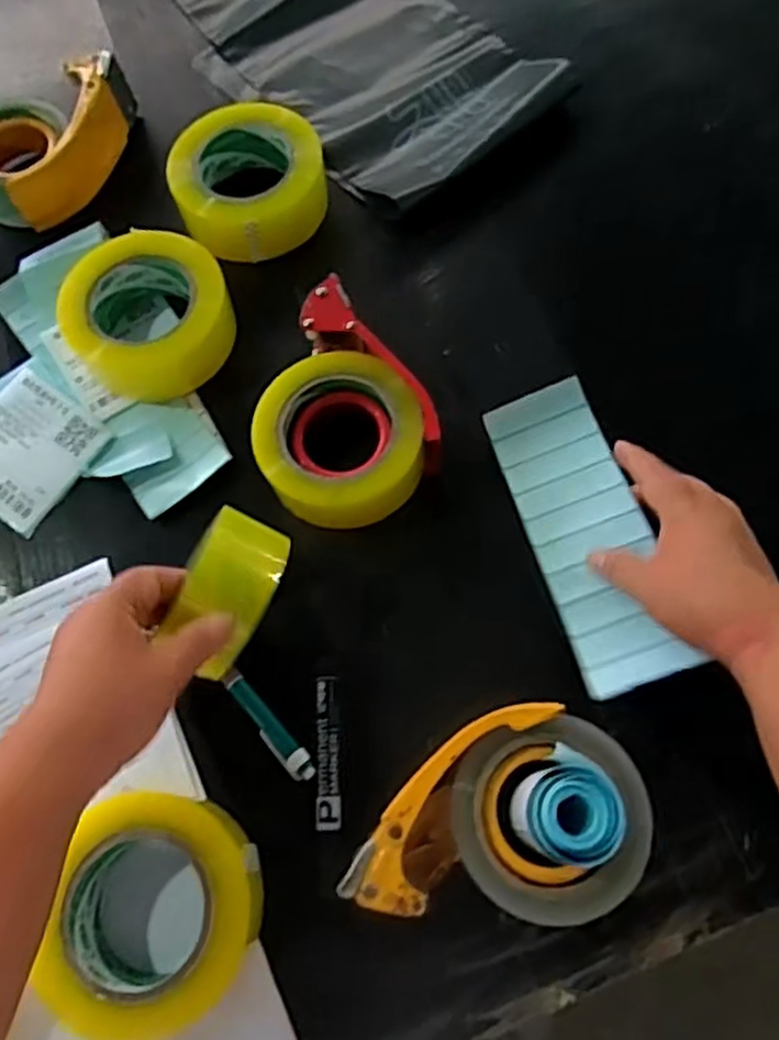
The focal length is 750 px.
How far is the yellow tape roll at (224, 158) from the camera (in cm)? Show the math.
Endpoints: (165, 176), (327, 176)
Real span ≈ 13.6 cm
Span in pixels = 327 - 165 = 162 px
Depth = focal length * real span / span in pixels = 750 * 13.6 / 162 = 63.0 cm
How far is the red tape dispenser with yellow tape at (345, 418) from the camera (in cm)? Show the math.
Endpoints: (305, 298), (436, 465)
Real span ≈ 15.7 cm
Span in pixels = sqrt((436 - 305)^2 + (465 - 298)^2) = 212 px
Depth = focal length * real span / span in pixels = 750 * 15.7 / 212 = 55.5 cm
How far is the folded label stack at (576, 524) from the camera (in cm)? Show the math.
Endpoints: (527, 394), (650, 683)
Real span ≈ 21.7 cm
Span in pixels = sqrt((650 - 527)^2 + (683 - 394)^2) = 314 px
Depth = focal length * real span / span in pixels = 750 * 21.7 / 314 = 51.8 cm
